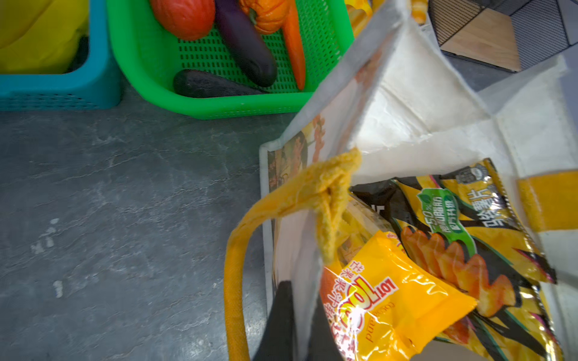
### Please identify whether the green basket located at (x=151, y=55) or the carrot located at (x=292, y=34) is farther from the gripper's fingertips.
the carrot

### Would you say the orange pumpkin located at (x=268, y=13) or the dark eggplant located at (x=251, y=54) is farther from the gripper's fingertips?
the orange pumpkin

